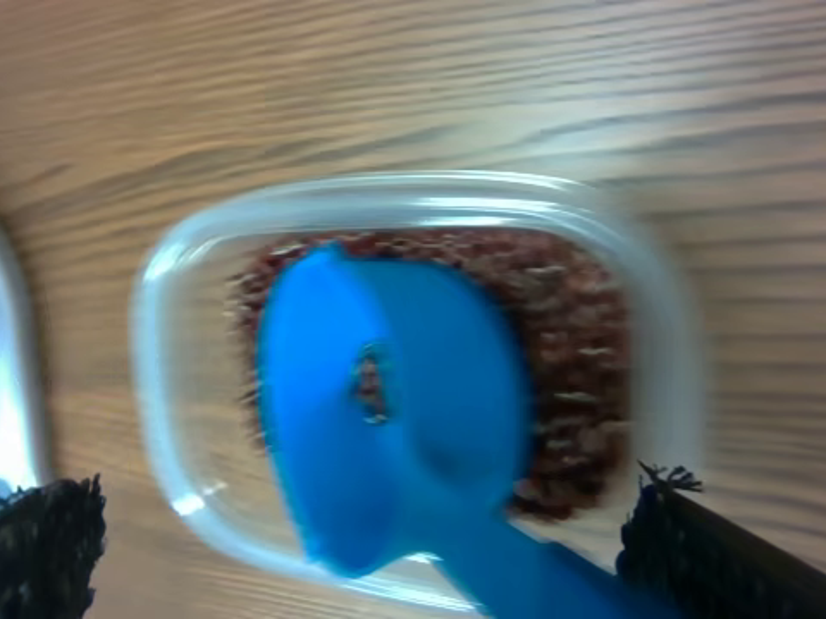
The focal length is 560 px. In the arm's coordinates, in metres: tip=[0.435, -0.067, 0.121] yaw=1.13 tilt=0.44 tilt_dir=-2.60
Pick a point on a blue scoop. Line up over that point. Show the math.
Blue scoop: at (400, 315)
Spot straight below the gripper: (459, 389)
Error right in the picture ≈ -0.017 m
Error up in the picture ≈ 0.021 m
Picture right, in the arm's axes = (cos(yaw), sin(yaw)) = (cos(1.13), sin(1.13)) = (0.427, 0.904)
Picture up, in the arm's axes = (-sin(yaw), cos(yaw)) = (-0.904, 0.427)
Move = error right × picture right + error up × picture up = -0.017 × (0.427, 0.904) + 0.021 × (-0.904, 0.427) = (-0.026, -0.006) m
Goal = tip + move = (0.435, -0.067) + (-0.026, -0.006) = (0.409, -0.073) m
Length of the move = √((-0.026)² + (-0.006)²) = 0.027 m
Lined up already (within 0.02 m)? 0.027 ≥ 0.02, so no
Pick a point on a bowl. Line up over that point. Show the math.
Bowl: at (171, 368)
Spot straight below the gripper: (459, 389)
Error right in the picture ≈ -0.095 m
Error up in the picture ≈ -0.003 m
Picture right, in the arm's axes = (cos(yaw), sin(yaw)) = (cos(1.13), sin(1.13)) = (0.427, 0.904)
Picture up, in the arm's axes = (-sin(yaw), cos(yaw)) = (-0.904, 0.427)
Move = error right × picture right + error up × picture up = -0.095 × (0.427, 0.904) + (-0.003) × (-0.904, 0.427) = (-0.038, -0.087) m
Goal = tip + move = (0.435, -0.067) + (-0.038, -0.087) = (0.397, -0.154) m
Length of the move = √((-0.038)² + (-0.087)²) = 0.095 m
Lined up already (within 0.02 m)? 0.095 ≥ 0.02, so no
